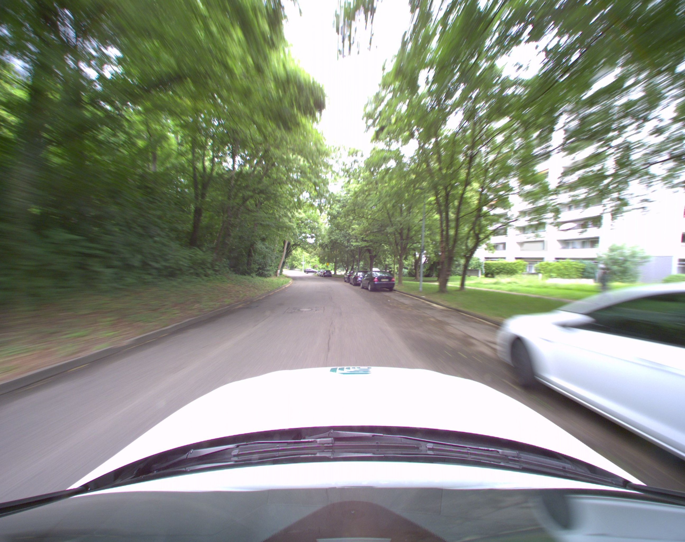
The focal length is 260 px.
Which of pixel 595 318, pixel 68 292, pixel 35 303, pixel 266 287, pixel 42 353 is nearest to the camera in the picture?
pixel 595 318

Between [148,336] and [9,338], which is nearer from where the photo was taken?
[9,338]

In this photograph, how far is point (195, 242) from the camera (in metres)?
16.7

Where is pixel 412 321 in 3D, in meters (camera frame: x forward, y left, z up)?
(7.41, -1.88, -1.47)

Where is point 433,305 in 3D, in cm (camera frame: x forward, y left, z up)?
(1065, -360, -147)

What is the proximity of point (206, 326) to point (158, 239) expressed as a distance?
773cm

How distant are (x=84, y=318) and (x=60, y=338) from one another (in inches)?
40.8

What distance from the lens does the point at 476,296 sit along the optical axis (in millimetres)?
12247

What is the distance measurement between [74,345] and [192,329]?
93.0 inches

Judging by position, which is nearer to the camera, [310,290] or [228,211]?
[228,211]

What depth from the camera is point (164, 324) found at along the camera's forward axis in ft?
21.3

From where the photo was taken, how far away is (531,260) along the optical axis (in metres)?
39.4

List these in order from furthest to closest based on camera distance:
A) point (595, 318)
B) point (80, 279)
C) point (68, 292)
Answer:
point (80, 279)
point (68, 292)
point (595, 318)

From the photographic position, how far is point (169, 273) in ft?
35.6

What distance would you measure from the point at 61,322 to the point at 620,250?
1541 inches

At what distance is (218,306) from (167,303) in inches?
67.5

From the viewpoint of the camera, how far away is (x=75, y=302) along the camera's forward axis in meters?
5.98

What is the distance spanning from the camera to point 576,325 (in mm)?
2575

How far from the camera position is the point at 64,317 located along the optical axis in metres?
5.35

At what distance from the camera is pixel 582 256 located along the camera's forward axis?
1342 inches

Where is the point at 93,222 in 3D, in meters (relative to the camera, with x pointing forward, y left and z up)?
(9.13, 9.06, 1.66)

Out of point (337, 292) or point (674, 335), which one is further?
point (337, 292)

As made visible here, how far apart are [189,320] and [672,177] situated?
2173cm
